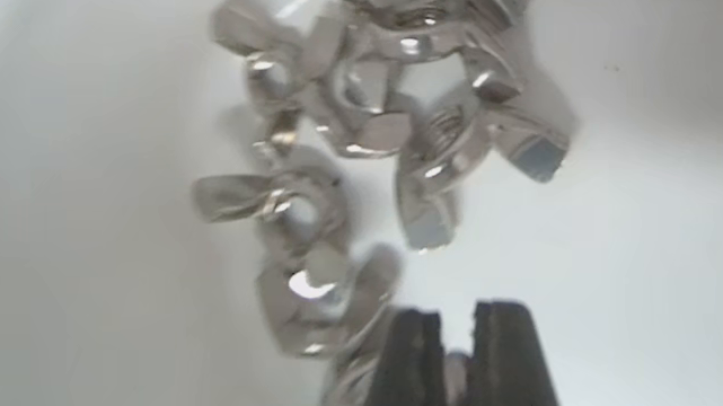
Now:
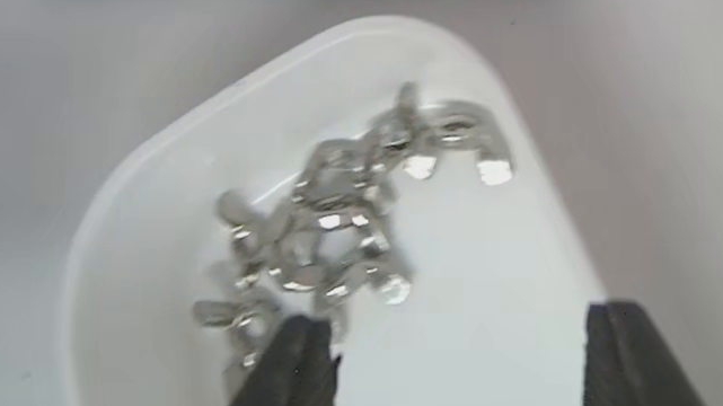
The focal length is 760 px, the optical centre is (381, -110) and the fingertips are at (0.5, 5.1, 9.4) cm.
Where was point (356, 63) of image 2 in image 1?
out of view
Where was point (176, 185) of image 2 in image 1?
out of view
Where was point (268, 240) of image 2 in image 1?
[308, 76]
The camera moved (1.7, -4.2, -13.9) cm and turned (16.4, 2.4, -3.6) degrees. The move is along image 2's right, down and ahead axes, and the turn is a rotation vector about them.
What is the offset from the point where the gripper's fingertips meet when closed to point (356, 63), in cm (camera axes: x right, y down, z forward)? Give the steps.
In image 1: out of view, so can't triangulate
Estimated depth ≈ 26.0 cm
Right of the camera ≈ -0.9 cm
Down from the camera ≈ 5.5 cm
Offset = (right, down, depth) − fingertips = (-0.9, 5.5, 26.0) − (0.5, 5.1, 9.4) = (-1.4, 0.4, 16.6) cm
Would the fingertips close on that exact spot? no
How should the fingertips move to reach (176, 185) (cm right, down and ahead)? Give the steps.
In image 1: out of view, so can't triangulate
Estimated depth ≈ 27.3 cm
Right of the camera ≈ -7.4 cm
Down from the camera ≈ 9.9 cm
Offset = (right, down, depth) − fingertips = (-7.4, 9.9, 27.3) − (0.5, 5.1, 9.4) = (-7.9, 4.8, 17.9) cm
Would the fingertips close on that exact spot? no
